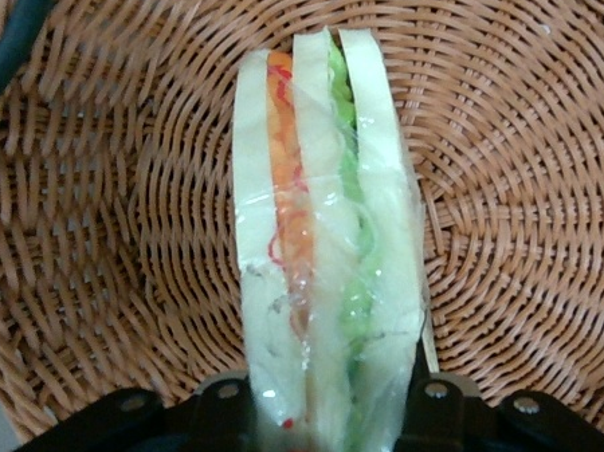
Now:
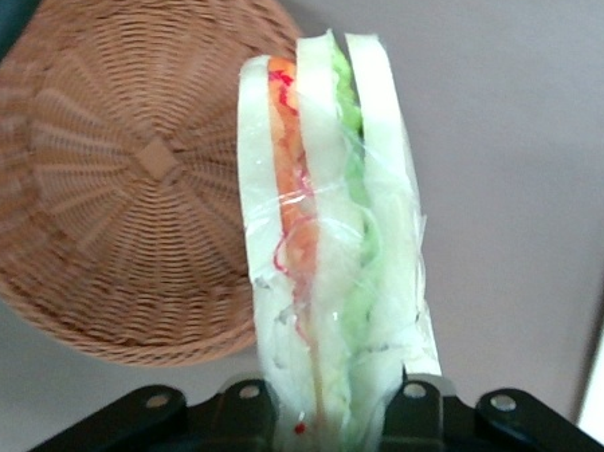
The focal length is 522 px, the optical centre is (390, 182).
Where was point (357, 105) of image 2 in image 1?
moved
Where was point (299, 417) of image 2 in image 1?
moved
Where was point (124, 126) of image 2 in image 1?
hidden
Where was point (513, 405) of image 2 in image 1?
on the gripper
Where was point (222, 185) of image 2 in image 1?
[488, 308]
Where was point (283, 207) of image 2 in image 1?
moved
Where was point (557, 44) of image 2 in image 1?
out of view
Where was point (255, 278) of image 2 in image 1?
moved
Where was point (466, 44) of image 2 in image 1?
out of view
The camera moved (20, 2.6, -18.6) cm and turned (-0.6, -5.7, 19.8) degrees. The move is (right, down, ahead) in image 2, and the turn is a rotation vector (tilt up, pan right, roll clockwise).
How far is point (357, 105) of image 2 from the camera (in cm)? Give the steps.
Match in image 1: it moved, so can't triangulate
Estimated depth ≈ 15.8 cm
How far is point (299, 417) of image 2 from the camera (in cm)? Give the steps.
Match in image 1: it moved, so can't triangulate
Estimated depth ≈ 11.5 cm
